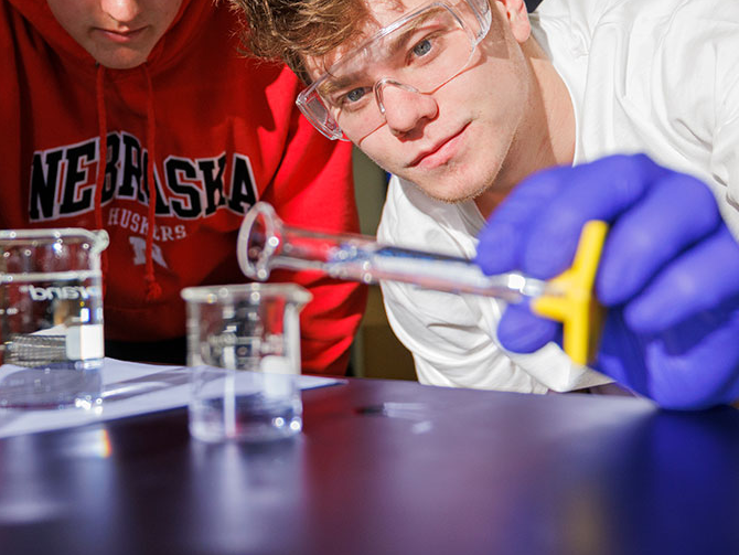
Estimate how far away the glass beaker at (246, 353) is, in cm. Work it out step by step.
Edge pixels: (248, 283), (248, 442)
Physical size ≈ 12.9 cm
Apparent size = 442 - 283 = 159 px
Focal length ≈ 1050 px
Depth = focal length × physical size / apparent size = 1050 × 12.9 / 159 = 85.2 cm
